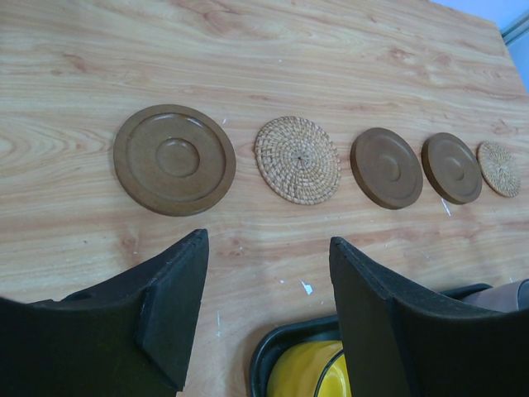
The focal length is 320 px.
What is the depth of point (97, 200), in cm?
26.5
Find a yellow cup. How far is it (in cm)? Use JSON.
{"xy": [309, 370], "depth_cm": 21.8}
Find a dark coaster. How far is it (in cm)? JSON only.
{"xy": [173, 155], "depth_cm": 29.9}
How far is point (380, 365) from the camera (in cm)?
7.8
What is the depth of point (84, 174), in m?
0.267
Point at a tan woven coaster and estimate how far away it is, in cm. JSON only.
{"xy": [298, 160], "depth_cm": 35.6}
